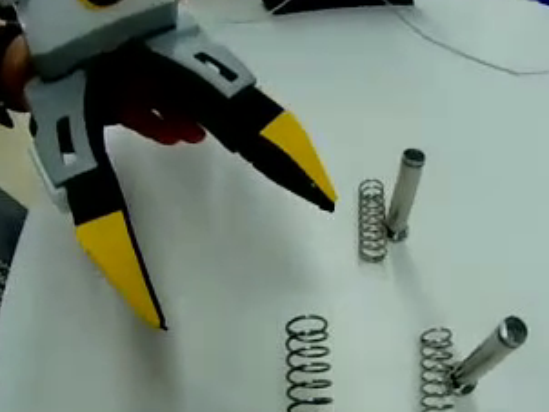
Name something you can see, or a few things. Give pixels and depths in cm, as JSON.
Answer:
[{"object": "spring", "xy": [306, 383], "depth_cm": 15.8}]

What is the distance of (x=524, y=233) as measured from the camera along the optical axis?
0.680 ft

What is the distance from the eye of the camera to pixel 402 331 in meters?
0.172

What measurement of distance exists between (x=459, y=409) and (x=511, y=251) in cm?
10.7

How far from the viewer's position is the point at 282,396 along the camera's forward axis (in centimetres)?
15.5

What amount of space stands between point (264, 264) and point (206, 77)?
0.102 metres

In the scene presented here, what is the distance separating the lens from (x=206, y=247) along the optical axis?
21.5 centimetres

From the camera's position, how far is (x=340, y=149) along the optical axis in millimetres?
267

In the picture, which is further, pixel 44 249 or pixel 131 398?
pixel 44 249

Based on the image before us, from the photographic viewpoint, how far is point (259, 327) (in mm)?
180

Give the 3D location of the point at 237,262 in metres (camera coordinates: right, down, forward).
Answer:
(-0.020, 0.030, 0.207)

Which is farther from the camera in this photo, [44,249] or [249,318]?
[44,249]

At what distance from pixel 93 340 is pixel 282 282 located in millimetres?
107

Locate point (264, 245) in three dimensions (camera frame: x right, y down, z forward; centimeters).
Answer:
(-0.6, 2.2, 21.4)

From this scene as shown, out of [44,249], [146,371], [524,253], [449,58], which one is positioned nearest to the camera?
[146,371]

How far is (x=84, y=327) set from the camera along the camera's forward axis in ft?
0.603

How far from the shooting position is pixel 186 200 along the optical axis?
9.54 inches
